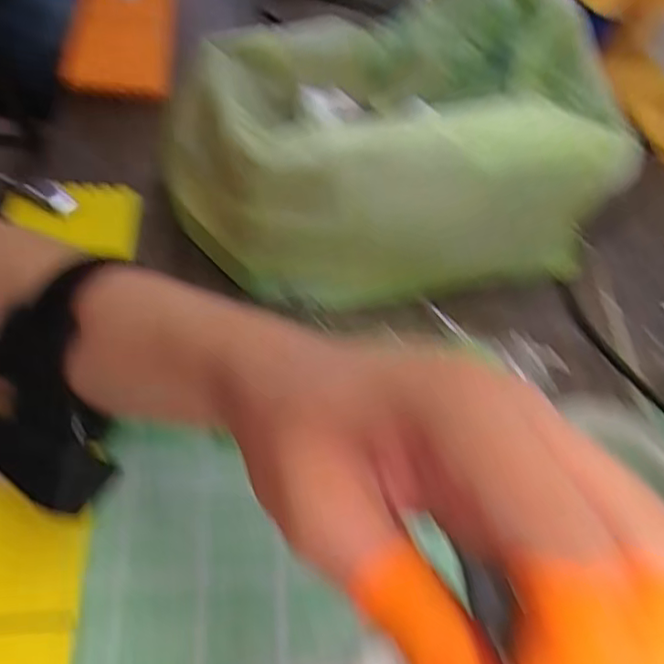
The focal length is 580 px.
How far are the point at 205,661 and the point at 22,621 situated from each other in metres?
0.08

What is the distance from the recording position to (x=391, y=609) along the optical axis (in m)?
0.14

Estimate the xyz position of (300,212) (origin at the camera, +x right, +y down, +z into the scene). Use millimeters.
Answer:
(-19, -72, 350)

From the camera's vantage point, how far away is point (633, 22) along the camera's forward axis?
1.917 ft

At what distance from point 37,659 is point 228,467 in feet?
0.38

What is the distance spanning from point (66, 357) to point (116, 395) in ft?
0.08

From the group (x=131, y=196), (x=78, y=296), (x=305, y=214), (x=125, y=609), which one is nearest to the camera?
(x=78, y=296)

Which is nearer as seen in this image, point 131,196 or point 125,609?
point 125,609

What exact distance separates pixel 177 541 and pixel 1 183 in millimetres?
285

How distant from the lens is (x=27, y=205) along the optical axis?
40.0 centimetres

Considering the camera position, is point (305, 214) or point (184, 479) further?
point (305, 214)

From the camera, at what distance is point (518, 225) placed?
40.4cm

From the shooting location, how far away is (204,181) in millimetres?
364

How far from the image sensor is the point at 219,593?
0.955 ft

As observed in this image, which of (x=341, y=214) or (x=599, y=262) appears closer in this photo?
(x=341, y=214)

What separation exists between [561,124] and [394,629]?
1.142 feet

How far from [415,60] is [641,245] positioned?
294 mm

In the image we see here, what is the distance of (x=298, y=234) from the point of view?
14.45 inches

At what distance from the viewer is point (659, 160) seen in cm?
55.3

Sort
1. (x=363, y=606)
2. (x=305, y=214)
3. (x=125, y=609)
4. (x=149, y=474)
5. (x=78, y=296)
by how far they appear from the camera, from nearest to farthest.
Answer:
(x=363, y=606) → (x=78, y=296) → (x=125, y=609) → (x=149, y=474) → (x=305, y=214)

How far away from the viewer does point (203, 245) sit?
402 millimetres

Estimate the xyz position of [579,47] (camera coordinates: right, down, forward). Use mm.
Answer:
(182, -209, 428)

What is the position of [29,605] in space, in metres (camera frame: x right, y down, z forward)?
(-0.133, 0.120, 0.259)
